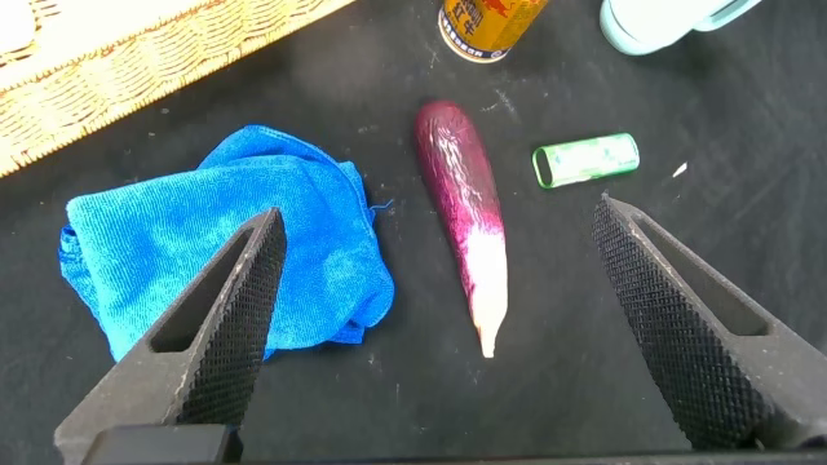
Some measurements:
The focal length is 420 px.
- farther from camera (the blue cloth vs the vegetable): the vegetable
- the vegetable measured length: 149 mm
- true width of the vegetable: 36 mm
